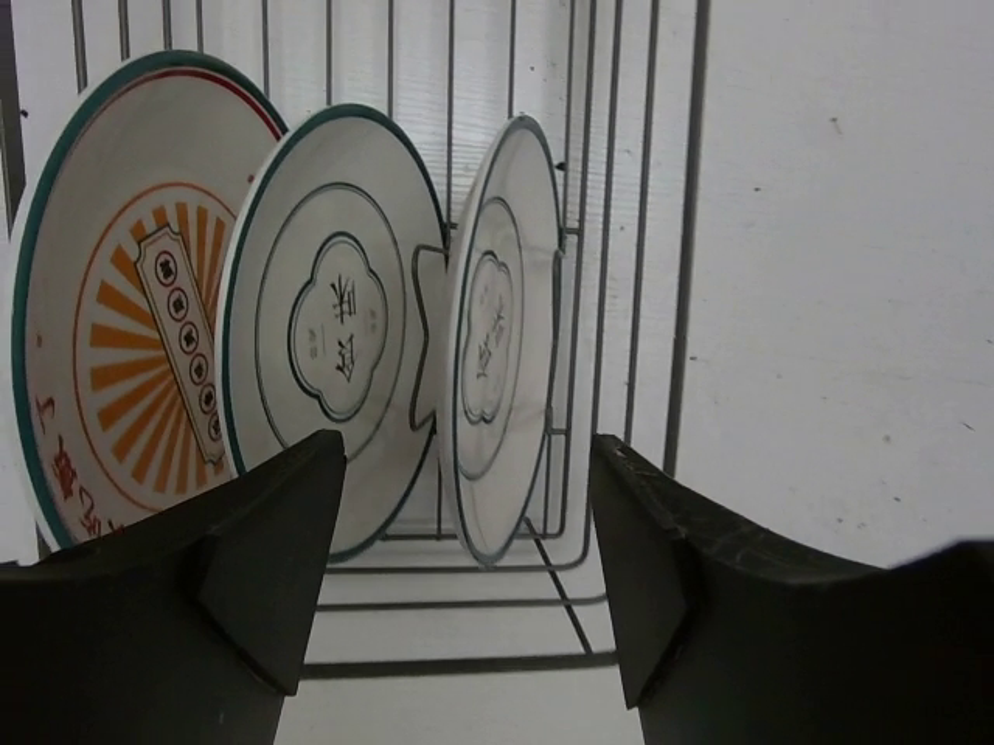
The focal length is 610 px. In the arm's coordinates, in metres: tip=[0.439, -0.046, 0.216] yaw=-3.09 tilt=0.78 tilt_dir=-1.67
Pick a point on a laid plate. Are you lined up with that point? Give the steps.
Laid plate: at (126, 218)
Going straight down, the gripper lands at: (429, 372)
Gap right in the picture ≈ -0.099 m
Gap up in the picture ≈ 0.062 m
Picture right, in the arm's axes = (cos(yaw), sin(yaw)) = (cos(-3.09), sin(-3.09)) = (-0.999, -0.052)
Picture up, in the arm's axes = (-sin(yaw), cos(yaw)) = (0.052, -0.999)
Move = gap right × picture right + gap up × picture up = -0.099 × (-0.999, -0.052) + 0.062 × (0.052, -0.999) = (0.102, -0.057) m
New position = tip + move = (0.439, -0.046) + (0.102, -0.057) = (0.541, -0.103) m
Length of the move = √(0.102² + (-0.057)²) = 0.117 m
Lined up (within 0.02 m)? 0.117 ≥ 0.02, so no
